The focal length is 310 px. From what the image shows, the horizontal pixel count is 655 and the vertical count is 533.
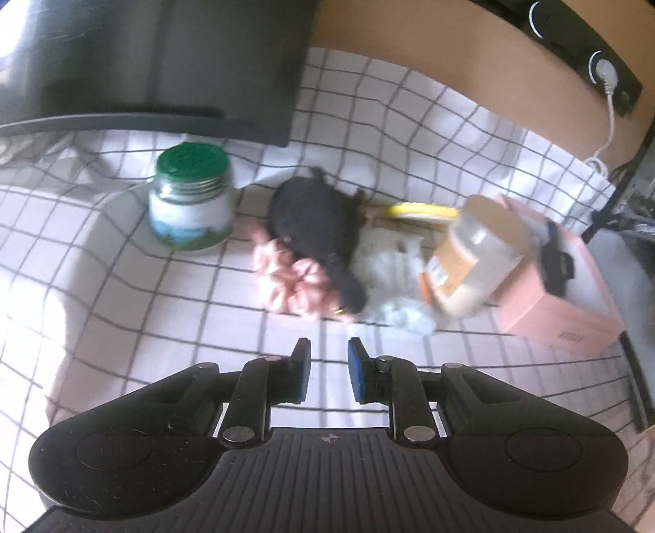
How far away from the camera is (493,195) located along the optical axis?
1.379 ft

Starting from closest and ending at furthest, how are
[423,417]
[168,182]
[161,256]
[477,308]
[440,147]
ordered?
[423,417]
[168,182]
[161,256]
[477,308]
[440,147]

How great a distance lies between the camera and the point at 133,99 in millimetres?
211

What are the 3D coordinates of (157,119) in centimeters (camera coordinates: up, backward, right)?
(14.1, -22.7, -15.8)

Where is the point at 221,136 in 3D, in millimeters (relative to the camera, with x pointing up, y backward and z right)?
(121, -244, -95)

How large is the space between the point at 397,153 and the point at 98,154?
1.295 ft

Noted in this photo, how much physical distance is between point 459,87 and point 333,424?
0.41 metres

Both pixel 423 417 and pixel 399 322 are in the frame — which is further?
pixel 399 322

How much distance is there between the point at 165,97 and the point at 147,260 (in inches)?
5.90

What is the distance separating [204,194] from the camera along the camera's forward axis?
0.714 feet

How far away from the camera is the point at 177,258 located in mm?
254

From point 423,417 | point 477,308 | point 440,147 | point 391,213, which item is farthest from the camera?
point 440,147

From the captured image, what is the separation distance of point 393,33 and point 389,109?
10.3cm

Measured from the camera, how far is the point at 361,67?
0.952 feet

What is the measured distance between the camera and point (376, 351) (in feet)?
0.79

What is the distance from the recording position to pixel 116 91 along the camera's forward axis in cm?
20.3

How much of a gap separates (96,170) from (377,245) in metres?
0.35

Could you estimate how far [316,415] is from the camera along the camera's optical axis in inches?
7.67

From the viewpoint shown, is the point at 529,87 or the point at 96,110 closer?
the point at 96,110

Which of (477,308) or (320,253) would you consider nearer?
(320,253)

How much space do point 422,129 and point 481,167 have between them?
11.5 centimetres

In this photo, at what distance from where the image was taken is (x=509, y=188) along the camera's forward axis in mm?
411

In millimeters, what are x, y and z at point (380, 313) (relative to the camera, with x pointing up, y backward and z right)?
(-35, -252, 43)
